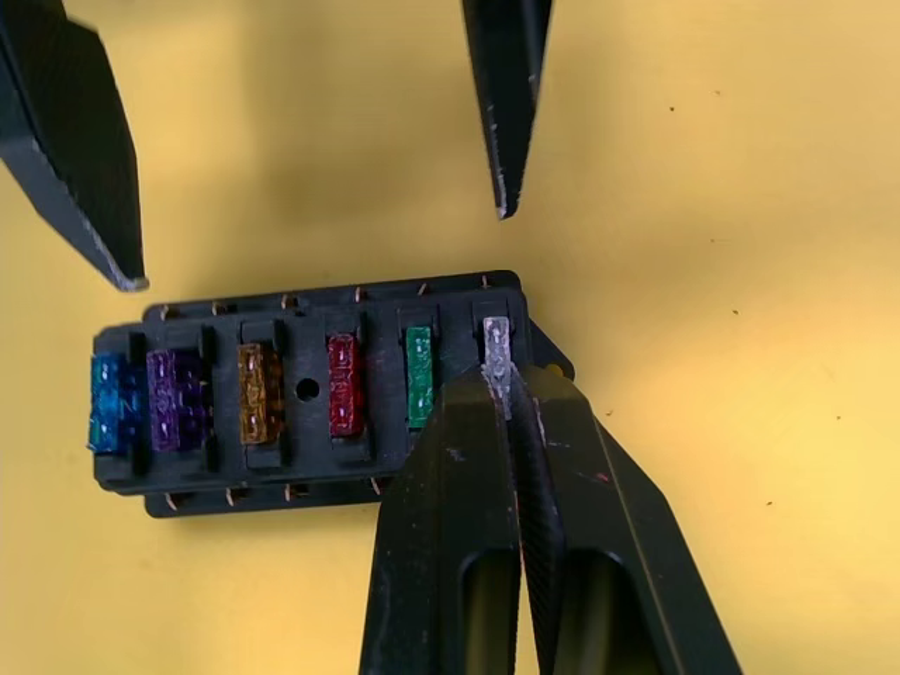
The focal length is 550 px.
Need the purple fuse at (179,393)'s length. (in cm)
2.1
